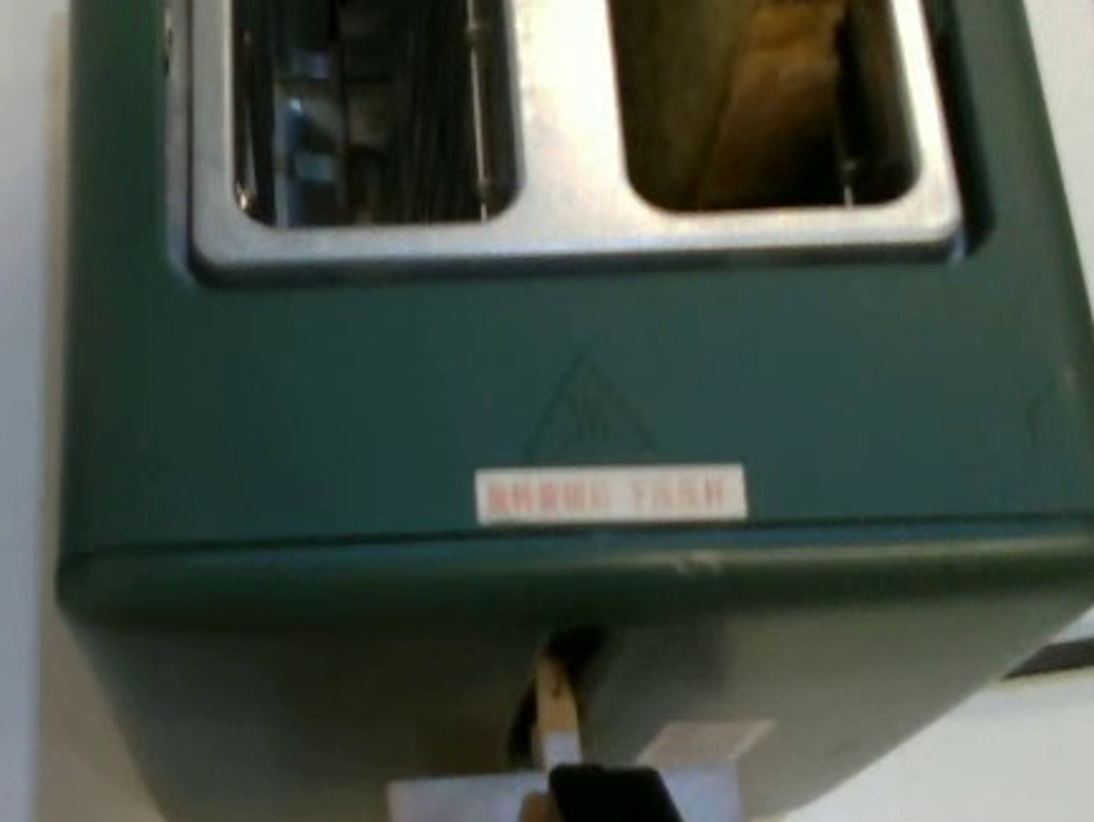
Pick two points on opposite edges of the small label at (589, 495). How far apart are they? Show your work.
Actual size ≈ 3.0 cm
Edges: (477, 498), (747, 493)
Size in pixels = √((747 - 477)² + (498 - 493)²) = 270 px
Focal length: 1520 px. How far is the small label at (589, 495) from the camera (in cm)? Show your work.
Depth = focal length · actual size / size in pixels = 1520 · 3.0 / 270 = 16.9 cm
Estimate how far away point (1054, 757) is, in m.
0.323
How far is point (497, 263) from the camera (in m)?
0.182
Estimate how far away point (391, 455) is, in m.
0.175
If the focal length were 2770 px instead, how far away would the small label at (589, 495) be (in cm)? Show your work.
Depth = focal length · actual size / size in pixels = 2770 · 3.0 / 270 = 30.8 cm
